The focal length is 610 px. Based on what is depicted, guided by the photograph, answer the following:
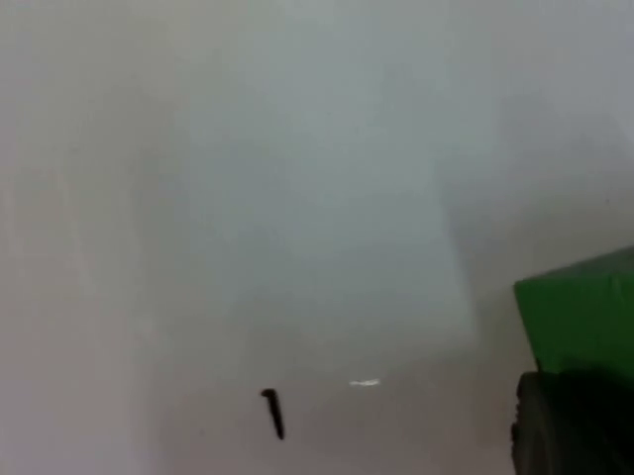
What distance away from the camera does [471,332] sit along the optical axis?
0.139 metres

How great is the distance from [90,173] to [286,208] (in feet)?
0.133

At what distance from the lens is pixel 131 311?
122 millimetres

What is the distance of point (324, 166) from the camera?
0.136 metres

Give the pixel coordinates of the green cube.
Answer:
(580, 318)

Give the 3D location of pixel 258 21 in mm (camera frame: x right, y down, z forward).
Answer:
(-14, -51, 136)

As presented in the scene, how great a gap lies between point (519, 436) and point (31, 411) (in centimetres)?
9.4

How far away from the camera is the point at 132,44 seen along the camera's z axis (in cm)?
12.9

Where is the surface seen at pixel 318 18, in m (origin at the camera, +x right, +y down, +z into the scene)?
(-0.001, -0.053, 0.140)

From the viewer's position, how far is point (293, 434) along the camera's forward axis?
0.127 metres

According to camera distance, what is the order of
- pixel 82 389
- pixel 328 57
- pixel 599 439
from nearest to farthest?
pixel 599 439 → pixel 82 389 → pixel 328 57

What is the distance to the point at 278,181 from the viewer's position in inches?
5.23

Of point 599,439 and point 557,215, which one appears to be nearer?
point 599,439

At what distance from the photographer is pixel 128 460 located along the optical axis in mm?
118

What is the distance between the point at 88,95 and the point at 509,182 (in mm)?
97

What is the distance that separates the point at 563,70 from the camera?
0.507 feet

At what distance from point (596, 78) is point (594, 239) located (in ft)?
0.138

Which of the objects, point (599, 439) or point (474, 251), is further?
point (474, 251)
